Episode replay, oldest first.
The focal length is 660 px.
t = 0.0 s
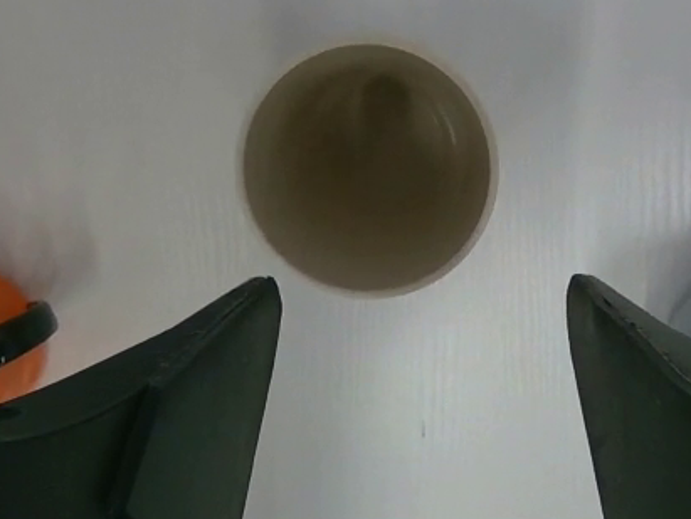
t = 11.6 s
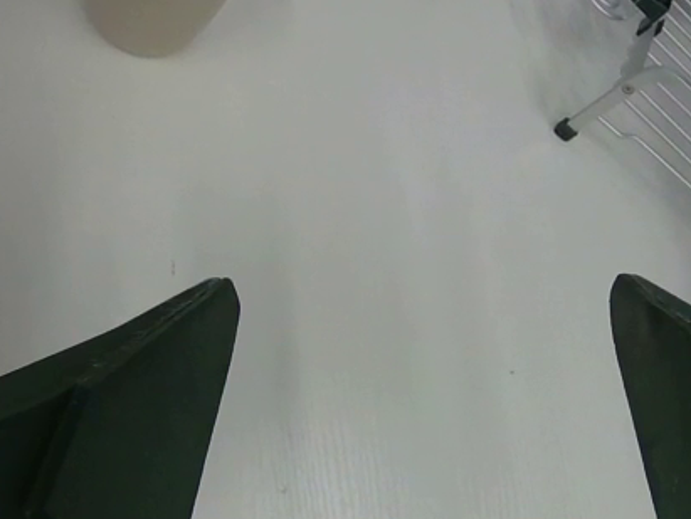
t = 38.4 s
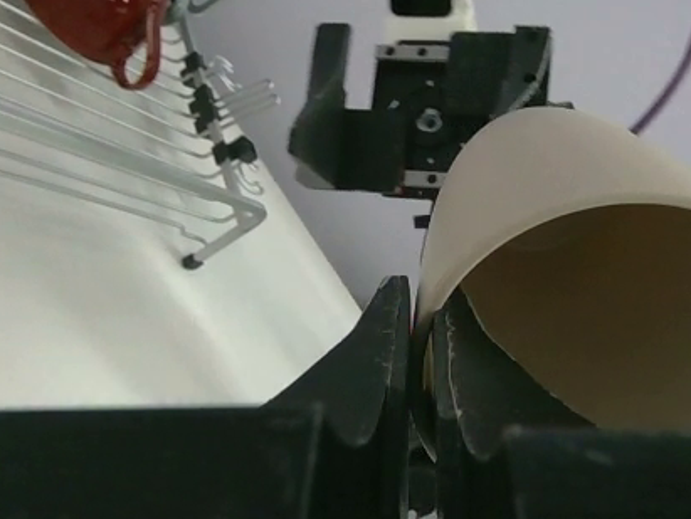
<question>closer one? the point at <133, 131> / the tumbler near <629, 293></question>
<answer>the tumbler near <629, 293></answer>
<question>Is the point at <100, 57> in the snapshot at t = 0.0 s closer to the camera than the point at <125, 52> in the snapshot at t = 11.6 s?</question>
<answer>yes</answer>
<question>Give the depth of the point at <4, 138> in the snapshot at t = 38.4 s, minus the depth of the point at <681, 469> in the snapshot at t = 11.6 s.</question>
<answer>38.6 centimetres</answer>
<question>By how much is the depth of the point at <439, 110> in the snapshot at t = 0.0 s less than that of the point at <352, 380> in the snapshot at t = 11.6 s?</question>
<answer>7.0 centimetres</answer>
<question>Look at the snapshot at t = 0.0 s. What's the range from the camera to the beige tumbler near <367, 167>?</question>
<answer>29.5 centimetres</answer>
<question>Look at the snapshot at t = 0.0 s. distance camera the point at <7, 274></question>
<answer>33.6 centimetres</answer>
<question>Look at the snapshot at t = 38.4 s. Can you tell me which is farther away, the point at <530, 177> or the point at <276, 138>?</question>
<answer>the point at <276, 138></answer>
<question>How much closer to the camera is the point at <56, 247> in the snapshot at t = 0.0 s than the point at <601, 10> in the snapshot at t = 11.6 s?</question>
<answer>21.2 centimetres</answer>
